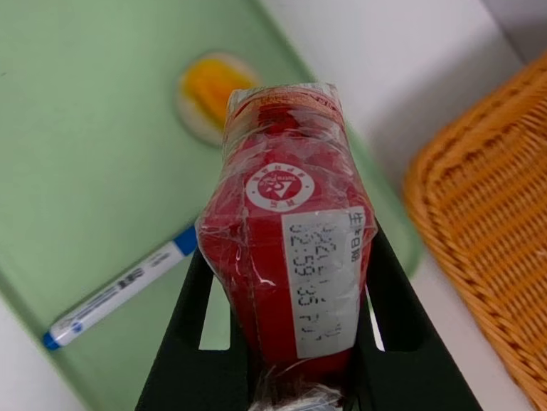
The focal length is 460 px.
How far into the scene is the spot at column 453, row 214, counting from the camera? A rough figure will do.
Along the camera's viewing axis, the spot at column 453, row 214 is 37 cm out.

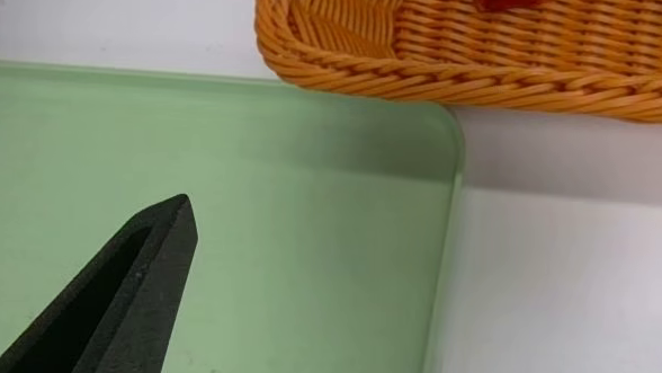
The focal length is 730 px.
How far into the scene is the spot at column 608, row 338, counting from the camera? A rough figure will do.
Along the camera's viewing axis, the spot at column 608, row 338 is 31 cm out.

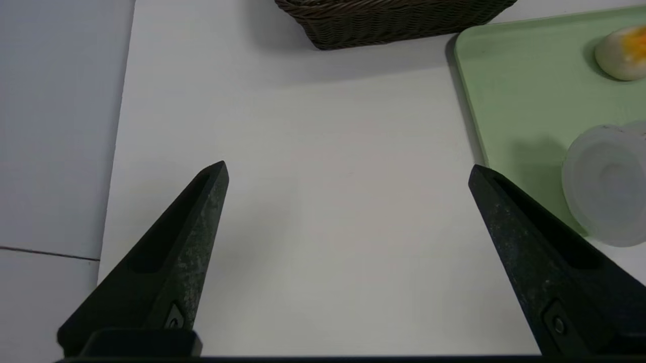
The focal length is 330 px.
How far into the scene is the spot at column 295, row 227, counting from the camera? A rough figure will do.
Along the camera's viewing axis, the spot at column 295, row 227 is 34 cm out.

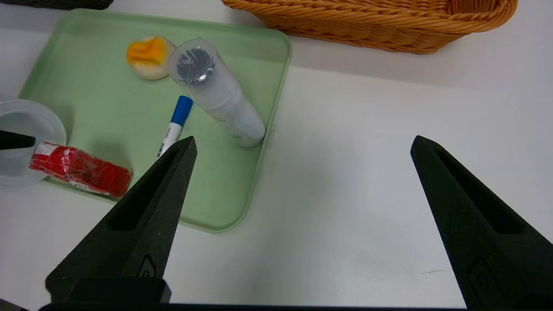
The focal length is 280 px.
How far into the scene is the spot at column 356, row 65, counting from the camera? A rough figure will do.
Along the camera's viewing axis, the spot at column 356, row 65 is 35 cm out.

